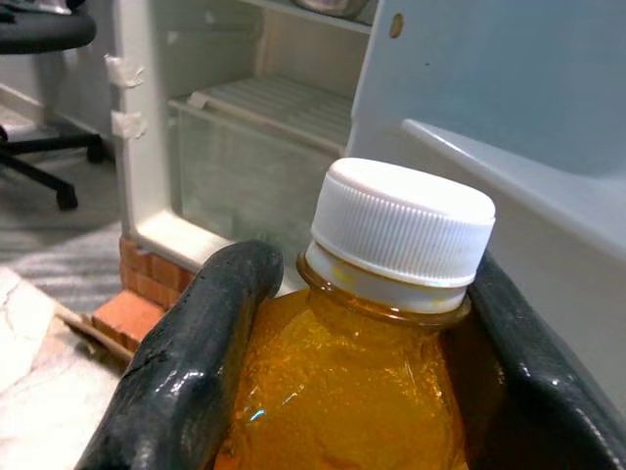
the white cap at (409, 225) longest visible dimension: 2.9cm
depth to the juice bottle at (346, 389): 6.6cm
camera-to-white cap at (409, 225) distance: 5.9cm
